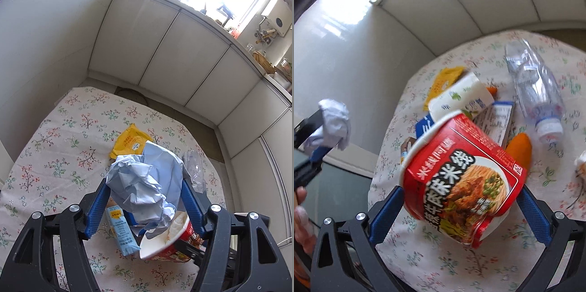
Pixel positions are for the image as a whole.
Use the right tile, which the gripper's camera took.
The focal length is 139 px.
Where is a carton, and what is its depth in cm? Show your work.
Position in the image: (461, 99)
Edge pixels: (434, 122), (485, 85)
Size in pixels = sqrt((485 - 434)^2 + (122 - 85)^2) = 63 px
Actual size: about 8.1 cm
Distance from the camera = focal length * actual size / size in pixels = 139 * 8.1 / 63 = 17.9 cm
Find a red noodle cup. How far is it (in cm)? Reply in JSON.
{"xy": [461, 179], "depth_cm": 9.2}
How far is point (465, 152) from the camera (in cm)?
9.9
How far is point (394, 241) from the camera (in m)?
0.229
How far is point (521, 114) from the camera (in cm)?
18.5
